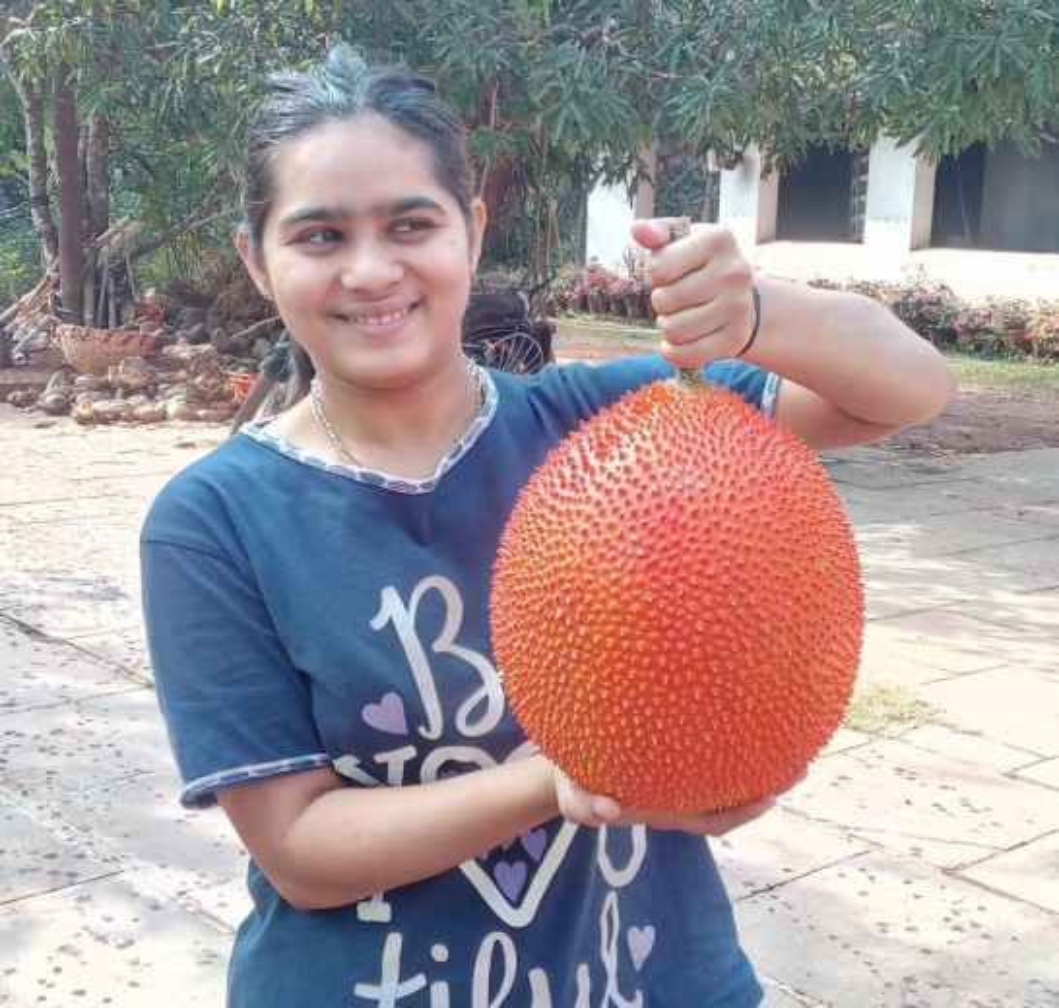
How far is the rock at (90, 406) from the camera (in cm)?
894.5
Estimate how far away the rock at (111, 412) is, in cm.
885.9
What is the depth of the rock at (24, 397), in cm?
939.1
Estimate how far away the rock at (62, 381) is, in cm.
955.5
